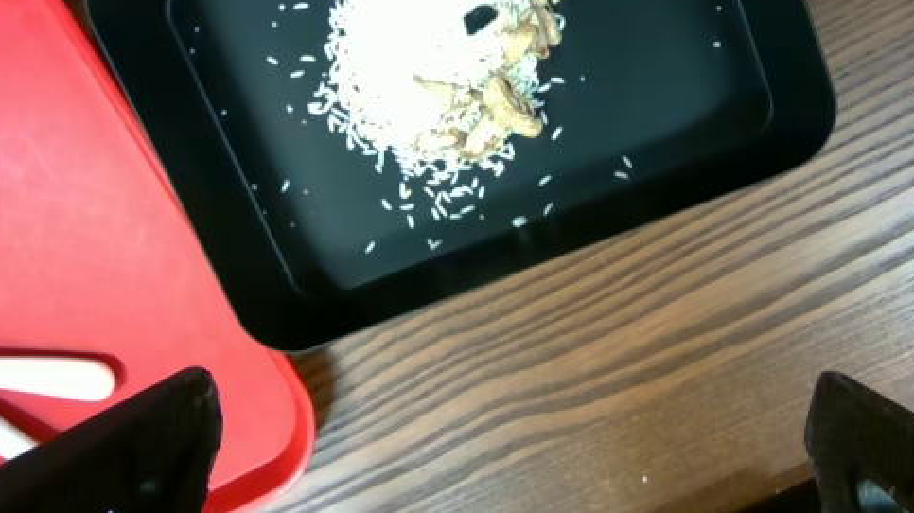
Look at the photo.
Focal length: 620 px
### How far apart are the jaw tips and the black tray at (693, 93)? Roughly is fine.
Roughly 9 inches

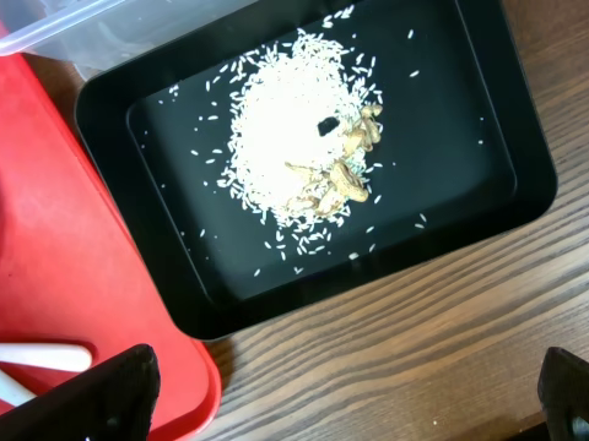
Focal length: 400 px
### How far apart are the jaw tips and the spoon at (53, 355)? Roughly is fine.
Roughly 13 inches

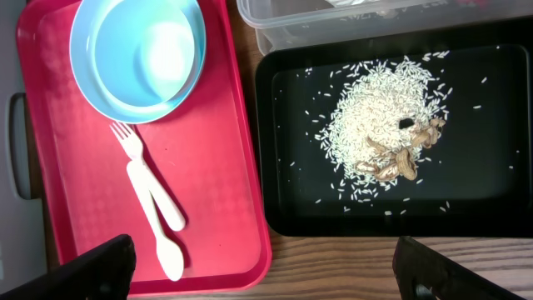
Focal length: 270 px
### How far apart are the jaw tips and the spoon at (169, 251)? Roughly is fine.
Roughly 11 inches

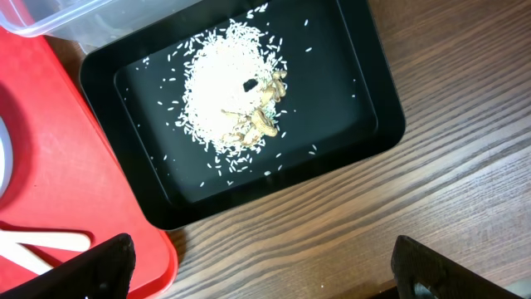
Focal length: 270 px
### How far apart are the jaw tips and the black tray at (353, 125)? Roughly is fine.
Roughly 9 inches

